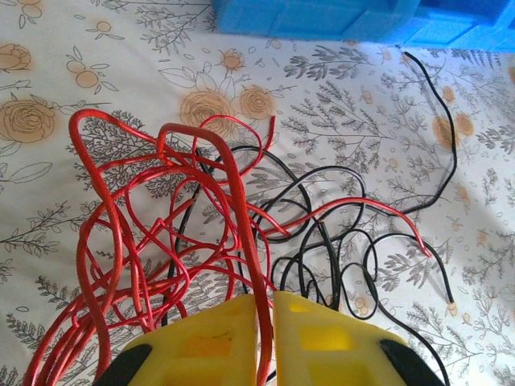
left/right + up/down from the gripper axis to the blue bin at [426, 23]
14.2cm to the right / 8.7cm up
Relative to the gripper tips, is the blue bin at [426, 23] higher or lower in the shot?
higher
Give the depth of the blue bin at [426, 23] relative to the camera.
about 26.9cm
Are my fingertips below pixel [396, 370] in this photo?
no
